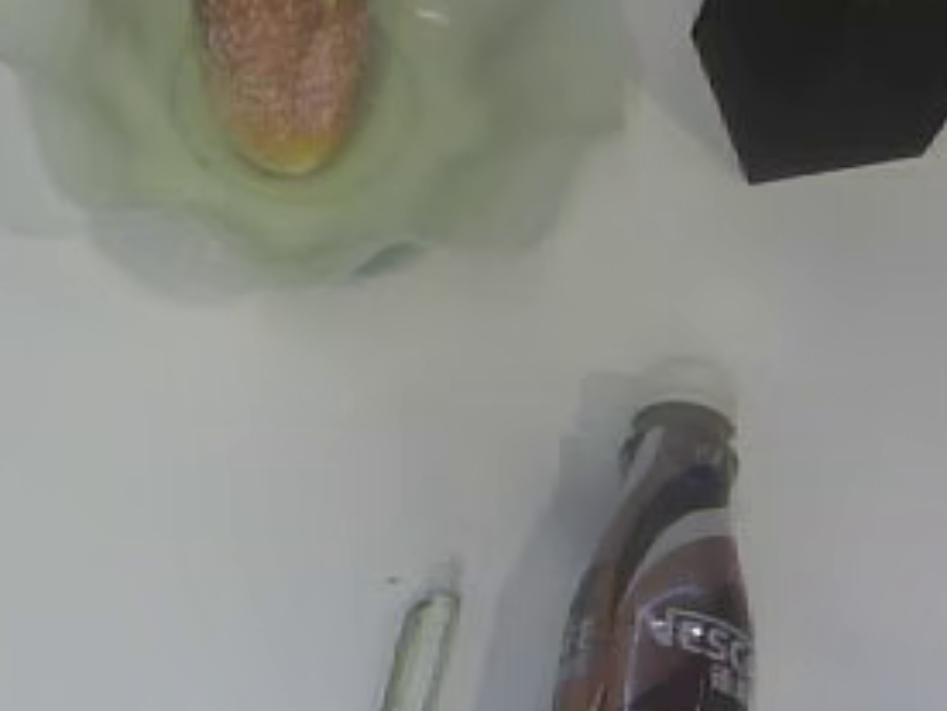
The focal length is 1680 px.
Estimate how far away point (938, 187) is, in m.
0.629
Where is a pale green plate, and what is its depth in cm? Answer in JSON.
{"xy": [502, 53], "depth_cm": 61.4}
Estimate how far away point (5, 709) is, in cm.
51.9
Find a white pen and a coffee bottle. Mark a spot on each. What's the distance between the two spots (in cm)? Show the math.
White pen: pixel (427, 633), depth ≈ 53.1 cm
Coffee bottle: pixel (657, 650), depth ≈ 48.5 cm
Gap in the image plane ≈ 6.4 cm
Depth gap = 53.1 − 48.5 = 4.6 cm
Distance = √(gap in the image plane² + depth gap²) = √(6.4² + 4.6²) = 7.9 cm
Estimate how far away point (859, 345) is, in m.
0.599
